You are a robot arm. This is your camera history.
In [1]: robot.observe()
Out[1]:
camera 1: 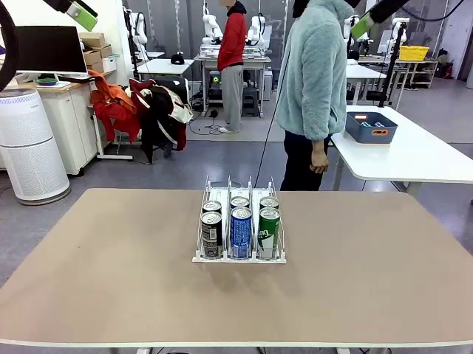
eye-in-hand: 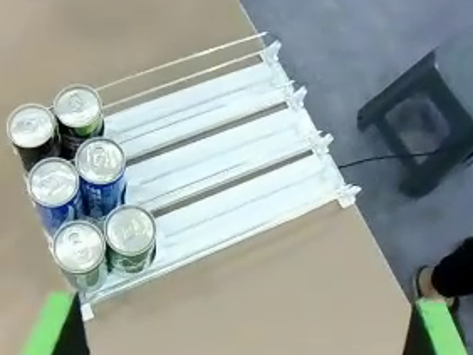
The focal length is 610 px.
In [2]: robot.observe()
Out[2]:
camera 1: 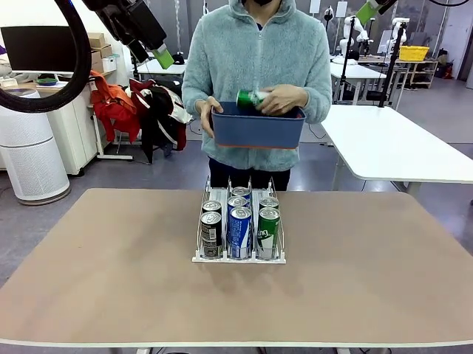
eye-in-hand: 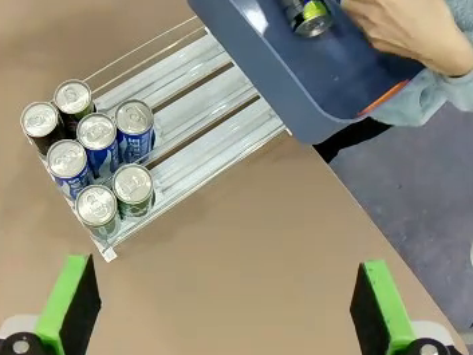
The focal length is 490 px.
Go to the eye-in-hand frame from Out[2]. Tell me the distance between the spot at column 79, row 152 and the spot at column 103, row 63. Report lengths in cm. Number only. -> 25.3
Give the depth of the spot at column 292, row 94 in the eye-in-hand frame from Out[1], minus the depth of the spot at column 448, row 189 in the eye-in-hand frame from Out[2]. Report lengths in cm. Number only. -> -107.7
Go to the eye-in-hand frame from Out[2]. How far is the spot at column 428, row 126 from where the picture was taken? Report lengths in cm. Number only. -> 195.4
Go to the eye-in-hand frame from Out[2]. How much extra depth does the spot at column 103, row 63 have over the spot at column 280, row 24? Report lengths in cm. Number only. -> 14.1
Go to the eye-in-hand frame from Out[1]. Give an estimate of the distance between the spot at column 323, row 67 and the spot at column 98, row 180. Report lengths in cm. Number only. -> 143.4
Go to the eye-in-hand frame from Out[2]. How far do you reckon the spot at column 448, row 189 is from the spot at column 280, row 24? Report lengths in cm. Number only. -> 153.1
